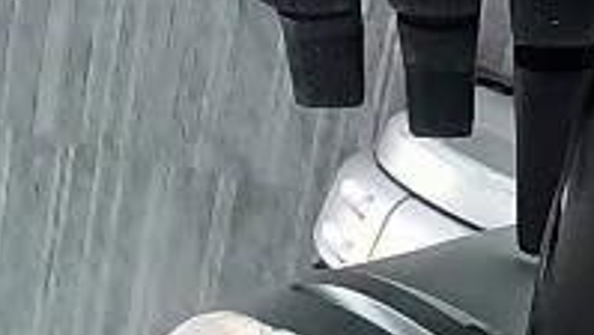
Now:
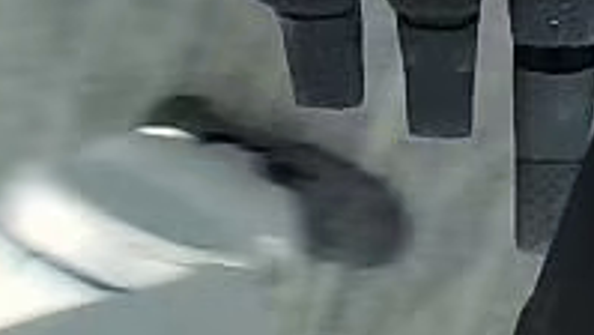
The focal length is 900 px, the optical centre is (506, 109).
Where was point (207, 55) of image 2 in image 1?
out of view
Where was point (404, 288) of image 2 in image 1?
hidden
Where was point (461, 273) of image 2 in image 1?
out of view
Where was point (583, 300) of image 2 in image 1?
on the gripper
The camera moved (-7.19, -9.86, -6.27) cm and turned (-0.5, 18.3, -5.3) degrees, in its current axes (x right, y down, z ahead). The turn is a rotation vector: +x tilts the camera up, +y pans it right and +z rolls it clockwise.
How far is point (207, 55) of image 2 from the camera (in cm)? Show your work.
In image 1: out of view, so can't triangulate
Depth by eye ≈ 59.4 cm
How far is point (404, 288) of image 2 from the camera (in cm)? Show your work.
In image 1: hidden, so can't triangulate
Depth by eye ≈ 66.4 cm
